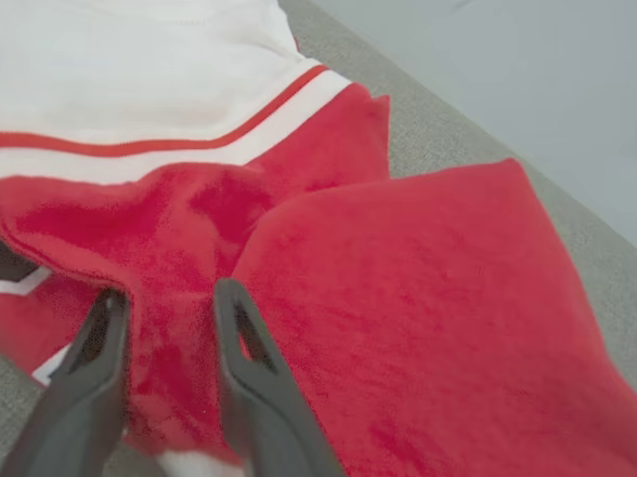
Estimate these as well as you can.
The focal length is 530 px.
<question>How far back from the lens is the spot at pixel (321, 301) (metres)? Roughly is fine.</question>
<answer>Looks like 0.13 metres.</answer>
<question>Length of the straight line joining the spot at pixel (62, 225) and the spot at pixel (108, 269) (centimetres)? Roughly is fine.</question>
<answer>Around 2 centimetres.</answer>
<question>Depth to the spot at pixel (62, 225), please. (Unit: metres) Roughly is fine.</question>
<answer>The depth is 0.11 metres.</answer>
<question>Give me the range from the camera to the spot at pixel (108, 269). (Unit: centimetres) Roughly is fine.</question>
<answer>It's 10 centimetres away.</answer>
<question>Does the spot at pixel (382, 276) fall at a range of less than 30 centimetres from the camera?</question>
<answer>yes</answer>
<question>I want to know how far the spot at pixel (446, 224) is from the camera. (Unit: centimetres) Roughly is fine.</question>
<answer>I'd say 14 centimetres.</answer>
